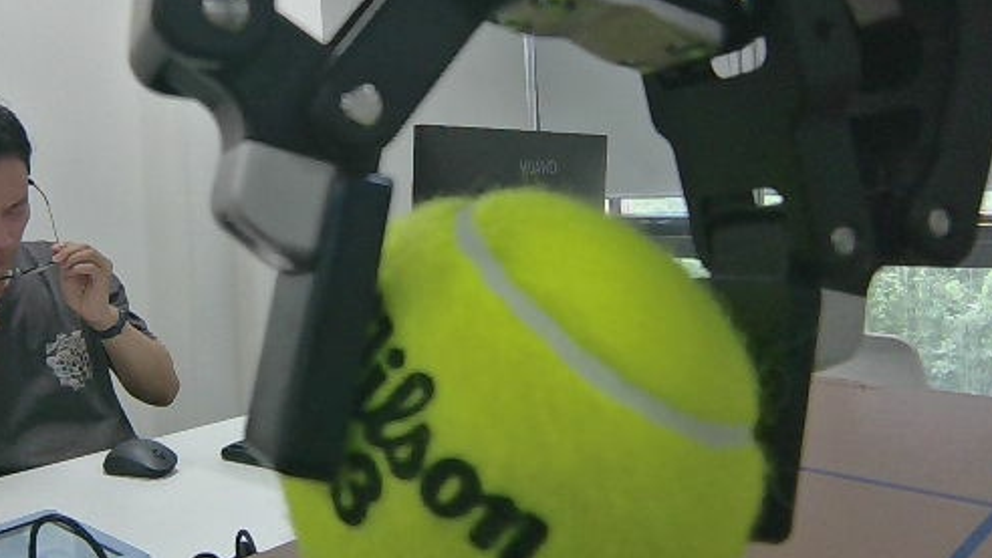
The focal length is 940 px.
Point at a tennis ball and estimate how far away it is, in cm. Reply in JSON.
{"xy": [533, 516], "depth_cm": 10.5}
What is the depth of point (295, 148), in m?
0.112
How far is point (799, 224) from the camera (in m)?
0.141
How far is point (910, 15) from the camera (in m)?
0.152
